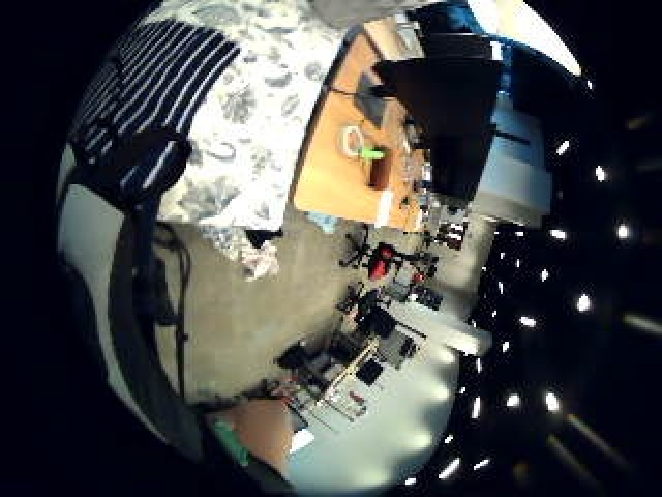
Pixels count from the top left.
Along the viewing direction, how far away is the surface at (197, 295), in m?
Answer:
0.77 meters.
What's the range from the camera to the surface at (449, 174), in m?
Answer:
0.83 meters.
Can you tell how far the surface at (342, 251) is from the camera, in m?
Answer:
1.92 meters.
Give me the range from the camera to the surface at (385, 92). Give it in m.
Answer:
0.46 meters.
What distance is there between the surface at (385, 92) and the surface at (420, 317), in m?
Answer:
3.97 meters.
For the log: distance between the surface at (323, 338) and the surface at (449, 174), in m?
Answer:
2.71 meters.
